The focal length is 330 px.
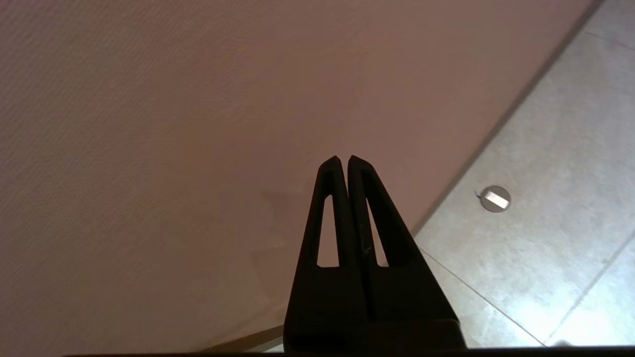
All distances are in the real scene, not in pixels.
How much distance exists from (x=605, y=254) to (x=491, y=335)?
0.265 meters

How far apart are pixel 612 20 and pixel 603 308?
24.99 inches

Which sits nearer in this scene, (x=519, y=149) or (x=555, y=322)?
(x=555, y=322)

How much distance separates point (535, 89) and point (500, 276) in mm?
436

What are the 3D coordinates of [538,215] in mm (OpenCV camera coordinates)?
(457, 77, 683)

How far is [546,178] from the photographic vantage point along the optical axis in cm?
70.0

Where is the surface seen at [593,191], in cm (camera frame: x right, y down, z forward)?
(55.7, 2.7, 66.5)

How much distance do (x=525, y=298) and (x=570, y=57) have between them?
556 millimetres

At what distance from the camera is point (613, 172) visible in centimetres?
66.5

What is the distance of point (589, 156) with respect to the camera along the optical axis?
2.258 ft

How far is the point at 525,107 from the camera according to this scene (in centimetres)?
75.8

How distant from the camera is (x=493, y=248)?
692 millimetres

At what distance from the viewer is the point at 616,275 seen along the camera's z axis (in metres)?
0.612

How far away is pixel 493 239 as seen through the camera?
2.286 ft

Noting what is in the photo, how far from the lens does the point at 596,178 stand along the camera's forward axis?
672 millimetres

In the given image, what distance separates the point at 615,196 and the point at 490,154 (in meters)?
0.236

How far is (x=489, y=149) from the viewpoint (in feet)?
2.466

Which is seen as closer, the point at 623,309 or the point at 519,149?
the point at 623,309

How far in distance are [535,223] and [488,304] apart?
0.194 m

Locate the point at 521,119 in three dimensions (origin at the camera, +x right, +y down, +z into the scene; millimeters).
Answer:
(465, -135, 754)

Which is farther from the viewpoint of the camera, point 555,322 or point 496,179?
point 496,179
